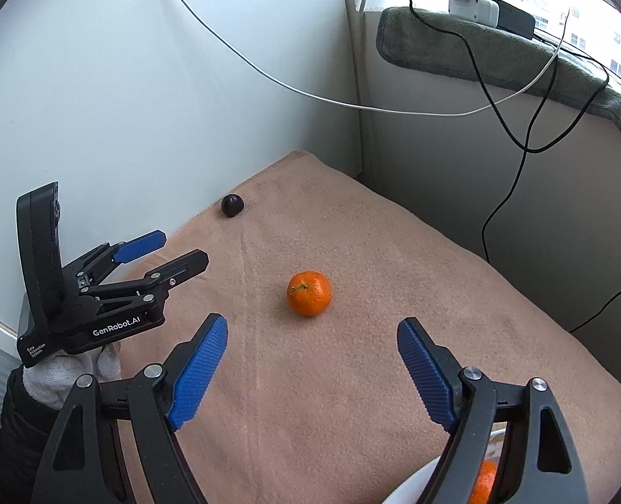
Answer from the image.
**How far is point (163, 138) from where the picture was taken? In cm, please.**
Around 22.0 centimeters

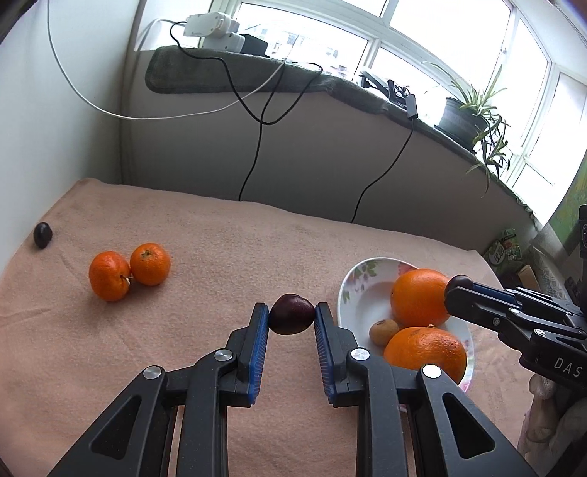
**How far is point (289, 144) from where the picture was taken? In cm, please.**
Around 39.2 centimeters

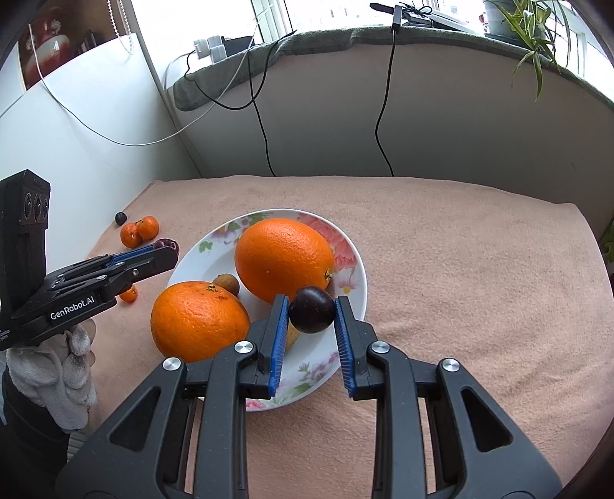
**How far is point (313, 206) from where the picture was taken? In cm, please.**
Around 26.8 centimeters

